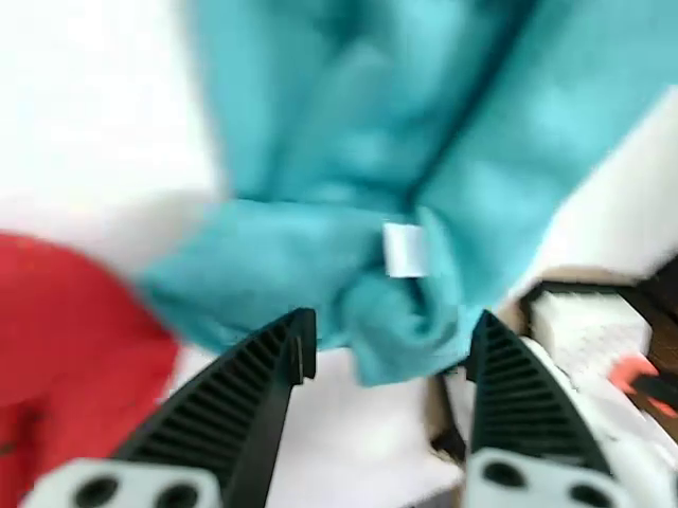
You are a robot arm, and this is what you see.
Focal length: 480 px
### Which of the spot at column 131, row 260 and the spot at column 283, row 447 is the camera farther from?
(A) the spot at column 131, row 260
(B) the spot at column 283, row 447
(B)

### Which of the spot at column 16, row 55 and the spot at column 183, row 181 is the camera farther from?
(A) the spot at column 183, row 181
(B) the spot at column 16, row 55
(A)

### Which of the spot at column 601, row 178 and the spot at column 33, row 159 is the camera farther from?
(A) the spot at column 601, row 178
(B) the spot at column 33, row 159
(A)

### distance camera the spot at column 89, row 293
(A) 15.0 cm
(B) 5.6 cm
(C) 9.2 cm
(A)

